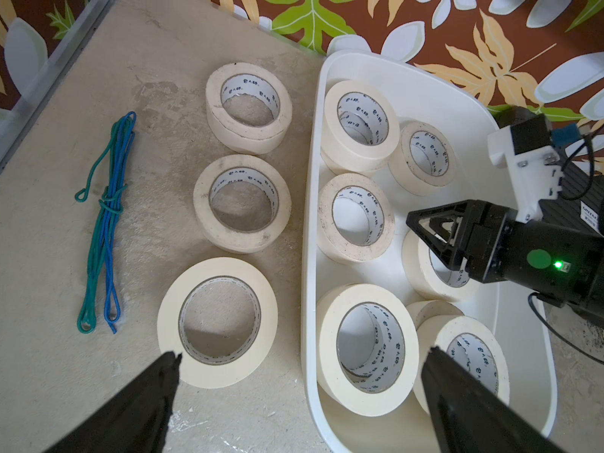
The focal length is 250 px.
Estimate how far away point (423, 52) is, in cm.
46.0
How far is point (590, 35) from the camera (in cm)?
39.6
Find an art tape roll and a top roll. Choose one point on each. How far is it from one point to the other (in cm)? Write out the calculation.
Art tape roll: at (207, 372), depth ≈ 24.1 cm
Top roll: at (360, 126), depth ≈ 40.9 cm
Offset across the image ≈ 33.2 cm
Depth offset = 40.9 - 24.1 = 16.8 cm
Distance = √(offset across the image² + depth offset²) = √(33.2² + 16.8²) = 37.2 cm
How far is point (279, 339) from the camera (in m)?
0.30
